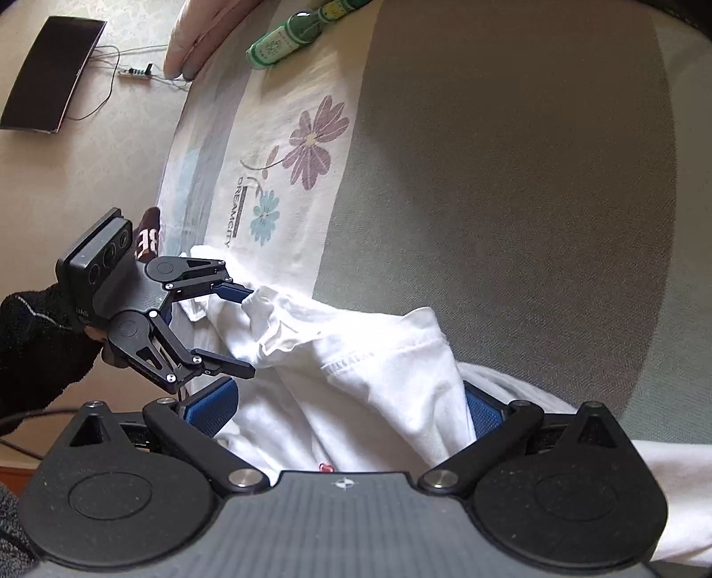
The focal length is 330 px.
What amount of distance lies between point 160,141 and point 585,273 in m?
2.04

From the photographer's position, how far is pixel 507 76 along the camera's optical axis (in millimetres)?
138

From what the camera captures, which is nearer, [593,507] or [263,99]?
[593,507]

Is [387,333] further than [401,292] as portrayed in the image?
No

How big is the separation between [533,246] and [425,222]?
6.7 centimetres

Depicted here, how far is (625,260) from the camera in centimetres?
9.9

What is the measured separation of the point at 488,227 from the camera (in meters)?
0.15

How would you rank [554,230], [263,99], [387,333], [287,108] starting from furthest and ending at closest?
[263,99] → [287,108] → [387,333] → [554,230]

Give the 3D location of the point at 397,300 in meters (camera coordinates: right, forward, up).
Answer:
(0.031, 0.194, 0.003)

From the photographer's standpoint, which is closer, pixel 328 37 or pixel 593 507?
pixel 593 507

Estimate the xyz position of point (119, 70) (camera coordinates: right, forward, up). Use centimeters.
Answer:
(-129.2, 120.7, 135.8)

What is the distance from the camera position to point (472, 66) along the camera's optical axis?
0.15 metres

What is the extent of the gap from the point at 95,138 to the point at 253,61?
1642 mm

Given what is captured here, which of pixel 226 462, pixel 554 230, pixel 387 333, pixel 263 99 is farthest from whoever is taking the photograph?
pixel 263 99

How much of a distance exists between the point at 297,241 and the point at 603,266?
0.24 meters

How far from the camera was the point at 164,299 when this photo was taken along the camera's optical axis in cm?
28.1

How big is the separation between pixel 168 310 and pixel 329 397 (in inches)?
7.42

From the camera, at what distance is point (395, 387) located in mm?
147

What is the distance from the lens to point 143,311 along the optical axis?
0.26 metres

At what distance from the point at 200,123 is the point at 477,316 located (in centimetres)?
84.2

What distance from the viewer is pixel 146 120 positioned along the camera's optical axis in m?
1.43

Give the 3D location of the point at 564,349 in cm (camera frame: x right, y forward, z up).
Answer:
(9.5, 11.9, -1.9)

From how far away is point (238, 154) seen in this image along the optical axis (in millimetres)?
436
